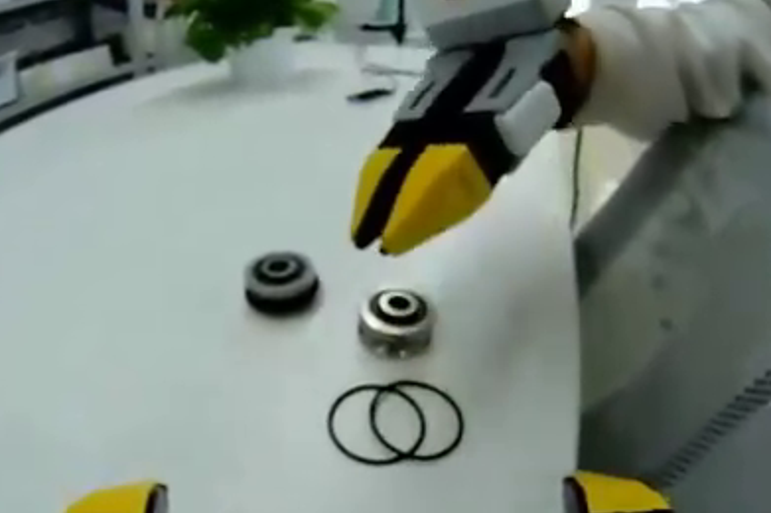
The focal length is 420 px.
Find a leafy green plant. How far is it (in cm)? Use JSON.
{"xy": [235, 4], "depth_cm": 64.2}
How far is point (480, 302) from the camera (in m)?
0.25
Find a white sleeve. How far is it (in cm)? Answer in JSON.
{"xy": [677, 64], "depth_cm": 19.1}
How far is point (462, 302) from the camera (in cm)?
25.3
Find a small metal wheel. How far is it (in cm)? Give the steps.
Position in the image: (282, 285)
Edge pixels: (245, 284), (318, 284)
Apparent span = 318 - 245 = 73 px
True span ~ 4.2 cm
Depth = focal length * true span / apparent span = 420 * 4.2 / 73 = 24.2 cm
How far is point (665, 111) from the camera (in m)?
0.22
